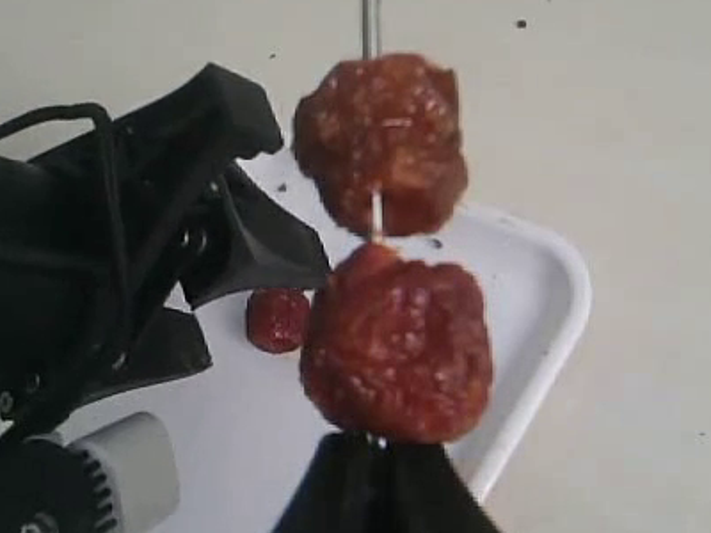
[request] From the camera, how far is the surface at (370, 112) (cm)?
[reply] 11.3 centimeters
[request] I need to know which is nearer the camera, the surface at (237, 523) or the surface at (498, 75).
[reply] the surface at (237, 523)
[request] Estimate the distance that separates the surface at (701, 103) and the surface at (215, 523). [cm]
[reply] 23.3 centimeters
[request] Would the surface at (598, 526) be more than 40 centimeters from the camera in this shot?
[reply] no
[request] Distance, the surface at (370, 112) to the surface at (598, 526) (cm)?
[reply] 19.4 centimeters
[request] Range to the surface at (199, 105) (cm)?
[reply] 21.4 centimeters
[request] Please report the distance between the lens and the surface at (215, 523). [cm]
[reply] 30.9 centimeters
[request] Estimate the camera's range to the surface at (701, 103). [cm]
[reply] 32.5 centimeters
